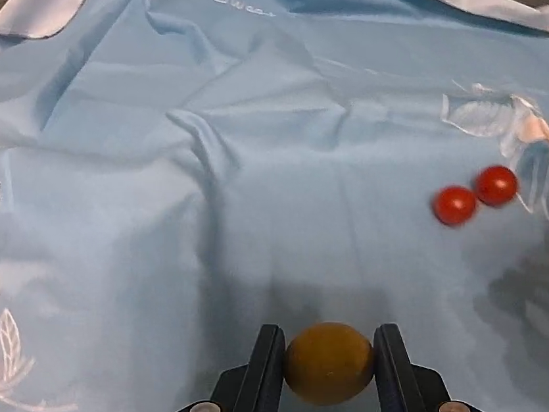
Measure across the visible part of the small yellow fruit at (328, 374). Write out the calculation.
Real size ≈ 2.4 cm
Endpoints: (328, 322), (328, 405)
Apparent size = 405 - 322 = 83 px
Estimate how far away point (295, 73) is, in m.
0.303
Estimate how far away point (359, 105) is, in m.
0.283
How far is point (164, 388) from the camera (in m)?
0.158
